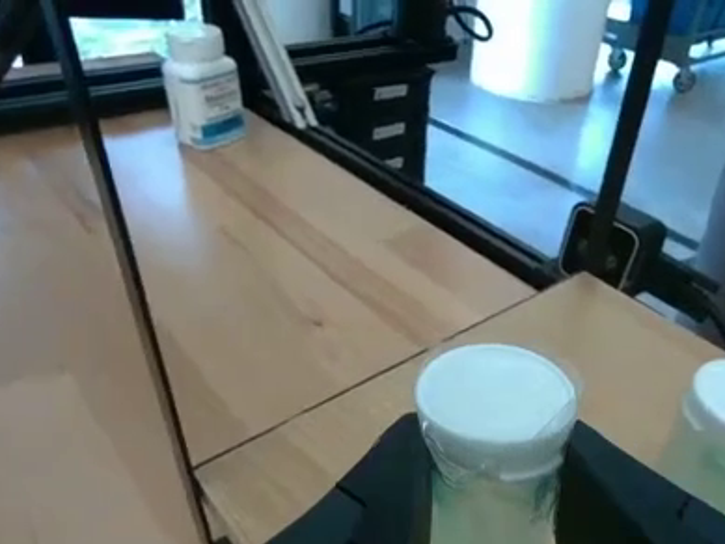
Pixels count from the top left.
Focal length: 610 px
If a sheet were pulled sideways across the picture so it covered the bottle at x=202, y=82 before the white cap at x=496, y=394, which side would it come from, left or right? left
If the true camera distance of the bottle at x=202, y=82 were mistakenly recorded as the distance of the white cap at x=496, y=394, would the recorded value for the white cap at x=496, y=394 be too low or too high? too high
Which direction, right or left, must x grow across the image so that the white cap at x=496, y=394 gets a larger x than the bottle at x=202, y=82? right
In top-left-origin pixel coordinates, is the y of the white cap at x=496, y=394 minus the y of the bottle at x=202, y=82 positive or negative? positive
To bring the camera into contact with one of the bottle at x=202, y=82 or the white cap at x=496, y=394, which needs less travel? the white cap
